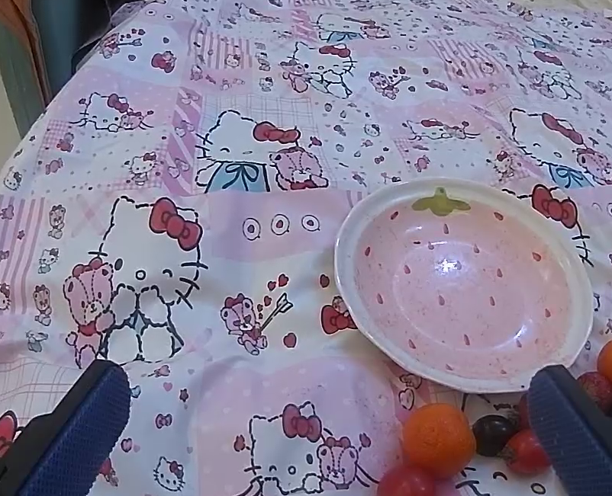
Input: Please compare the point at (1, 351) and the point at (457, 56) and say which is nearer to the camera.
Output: the point at (1, 351)
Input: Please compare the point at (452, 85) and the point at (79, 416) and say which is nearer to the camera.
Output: the point at (79, 416)
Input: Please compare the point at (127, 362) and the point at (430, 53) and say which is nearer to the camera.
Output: the point at (127, 362)
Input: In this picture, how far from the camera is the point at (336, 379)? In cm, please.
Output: 27.0 cm
